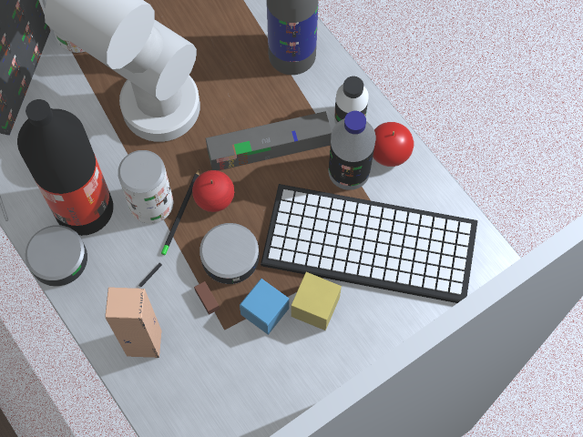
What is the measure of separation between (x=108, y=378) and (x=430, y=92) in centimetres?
146.5

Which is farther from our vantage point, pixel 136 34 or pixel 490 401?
pixel 490 401

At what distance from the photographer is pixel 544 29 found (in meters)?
2.760

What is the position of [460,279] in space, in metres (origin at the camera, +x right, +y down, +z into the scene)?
(0.244, 0.087, 1.513)

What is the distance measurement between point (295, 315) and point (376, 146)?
0.280m

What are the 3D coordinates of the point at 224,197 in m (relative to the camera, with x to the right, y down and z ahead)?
(-0.098, -0.031, 1.529)

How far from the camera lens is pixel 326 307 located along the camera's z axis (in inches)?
57.41

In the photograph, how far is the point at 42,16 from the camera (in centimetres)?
164.0

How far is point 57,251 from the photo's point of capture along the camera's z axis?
1.509 m

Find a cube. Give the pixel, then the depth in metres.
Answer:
(264, 306), 1.463 metres

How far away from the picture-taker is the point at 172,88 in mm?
1500

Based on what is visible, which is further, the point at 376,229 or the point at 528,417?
the point at 528,417

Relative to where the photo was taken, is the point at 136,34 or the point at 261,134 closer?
the point at 136,34

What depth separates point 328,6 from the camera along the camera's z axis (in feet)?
9.138

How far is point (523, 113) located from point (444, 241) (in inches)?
48.18

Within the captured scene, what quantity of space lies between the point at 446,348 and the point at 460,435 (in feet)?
4.356

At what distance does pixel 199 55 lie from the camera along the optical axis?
1673mm

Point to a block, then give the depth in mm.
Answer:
(207, 298), 1501 mm

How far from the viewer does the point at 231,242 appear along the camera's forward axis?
1.515 metres
